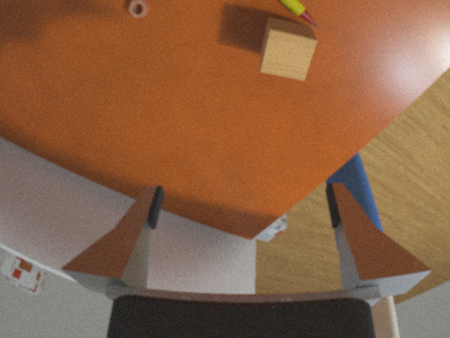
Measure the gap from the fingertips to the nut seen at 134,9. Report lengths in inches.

roughly 7.5 in

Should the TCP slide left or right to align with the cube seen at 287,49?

right

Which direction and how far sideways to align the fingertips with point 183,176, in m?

left: 0.094 m

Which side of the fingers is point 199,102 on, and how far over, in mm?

left: 54 mm

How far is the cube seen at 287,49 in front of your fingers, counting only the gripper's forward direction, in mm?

roughly 116 mm

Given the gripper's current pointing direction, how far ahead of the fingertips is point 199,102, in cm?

roughly 15.5 cm

